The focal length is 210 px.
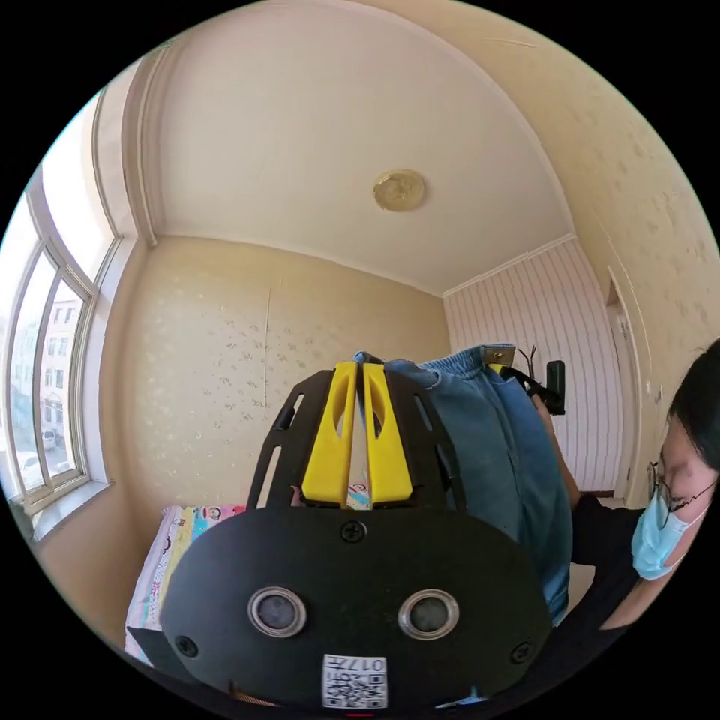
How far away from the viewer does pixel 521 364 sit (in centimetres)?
219.8

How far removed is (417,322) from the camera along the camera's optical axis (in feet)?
9.533

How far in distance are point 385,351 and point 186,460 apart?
7.553 ft

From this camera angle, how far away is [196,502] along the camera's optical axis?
1.194 meters

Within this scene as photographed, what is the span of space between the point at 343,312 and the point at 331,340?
0.373 metres

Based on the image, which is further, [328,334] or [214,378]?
[328,334]

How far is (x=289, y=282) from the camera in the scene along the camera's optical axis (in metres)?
1.980

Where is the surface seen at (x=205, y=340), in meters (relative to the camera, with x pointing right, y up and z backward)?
(-1.318, 0.233, -1.490)

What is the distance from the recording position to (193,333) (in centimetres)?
143.6

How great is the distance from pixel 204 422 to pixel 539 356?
3527 millimetres

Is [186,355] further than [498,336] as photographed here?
No

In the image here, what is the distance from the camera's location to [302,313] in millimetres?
2011

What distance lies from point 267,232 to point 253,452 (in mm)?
2063

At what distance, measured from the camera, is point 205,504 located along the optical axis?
4.025ft

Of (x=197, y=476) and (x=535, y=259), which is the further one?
(x=535, y=259)

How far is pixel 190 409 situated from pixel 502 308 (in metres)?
3.682

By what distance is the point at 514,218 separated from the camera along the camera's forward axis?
153.7 centimetres

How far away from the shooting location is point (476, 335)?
2827 mm

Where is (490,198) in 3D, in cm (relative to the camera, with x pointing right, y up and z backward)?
(118.4, 157.7, -136.4)

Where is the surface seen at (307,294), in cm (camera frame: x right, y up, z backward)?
(-57.2, 76.6, -207.0)

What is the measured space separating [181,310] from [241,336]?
61.5 cm
